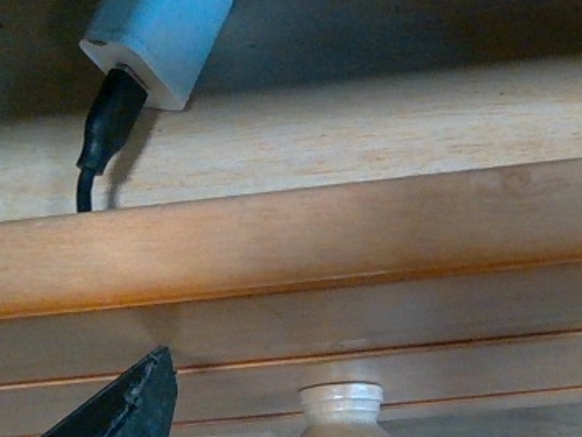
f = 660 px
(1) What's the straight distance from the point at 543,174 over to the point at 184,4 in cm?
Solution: around 15.5 cm
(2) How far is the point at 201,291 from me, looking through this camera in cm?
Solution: around 8.8 cm
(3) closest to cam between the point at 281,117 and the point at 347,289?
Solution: the point at 347,289
